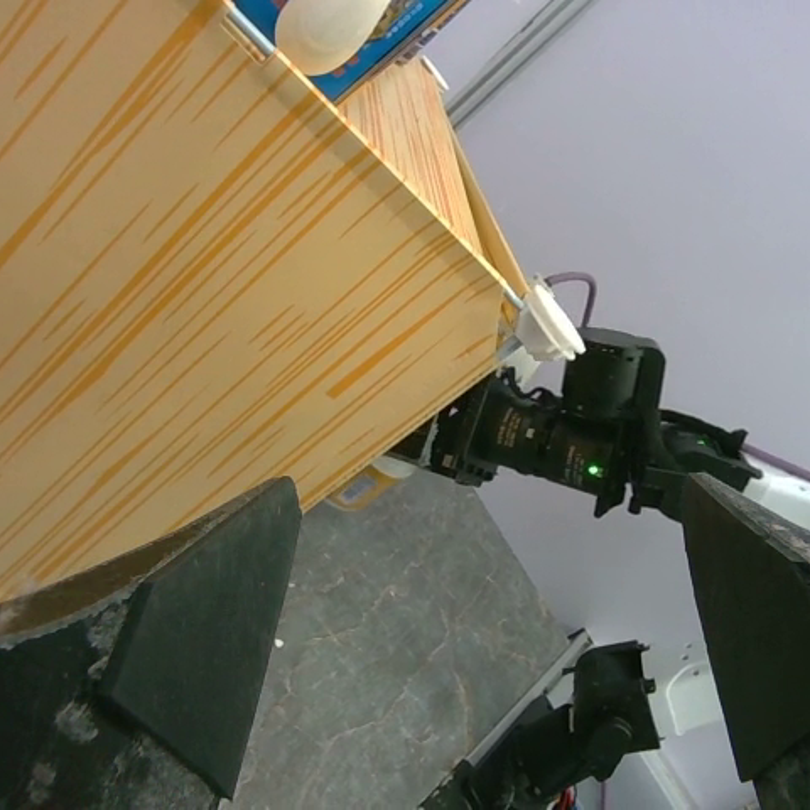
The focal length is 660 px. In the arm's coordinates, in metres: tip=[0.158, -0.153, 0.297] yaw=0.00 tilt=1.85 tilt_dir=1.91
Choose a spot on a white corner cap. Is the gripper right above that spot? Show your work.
White corner cap: pixel (547, 333)
Where the gripper would land: left of the picture
Offset right in the picture ≈ 0.022 m
Offset up in the picture ≈ 0.130 m
Picture right, in the arm's axes = (cos(yaw), sin(yaw)) = (cos(0.00), sin(0.00)) = (1.000, 0.000)
Picture up, in the arm's axes = (-sin(yaw), cos(yaw)) = (0.000, 1.000)
Move = offset right × picture right + offset up × picture up = 0.022 × (1.000, 0.000) + 0.130 × (0.000, 1.000) = (0.022, 0.130) m
New position = tip + move = (0.158, -0.153) + (0.022, 0.130) = (0.180, -0.023) m
Length of the move = √(0.022² + 0.130²) = 0.132 m
Lined up (within 0.02 m)? 0.132 ≥ 0.02, so no
